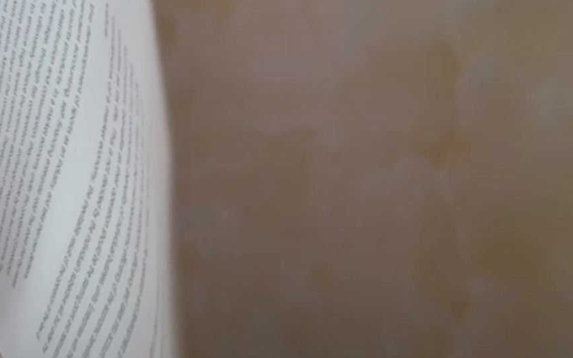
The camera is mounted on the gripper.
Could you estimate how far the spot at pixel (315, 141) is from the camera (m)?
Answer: about 0.091 m
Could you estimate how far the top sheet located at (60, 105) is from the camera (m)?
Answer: about 0.141 m
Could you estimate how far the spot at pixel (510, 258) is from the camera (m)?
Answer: about 0.077 m
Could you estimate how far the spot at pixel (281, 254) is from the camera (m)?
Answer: about 0.100 m
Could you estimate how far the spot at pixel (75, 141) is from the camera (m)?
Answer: about 0.139 m
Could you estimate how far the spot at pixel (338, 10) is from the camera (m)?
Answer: about 0.084 m
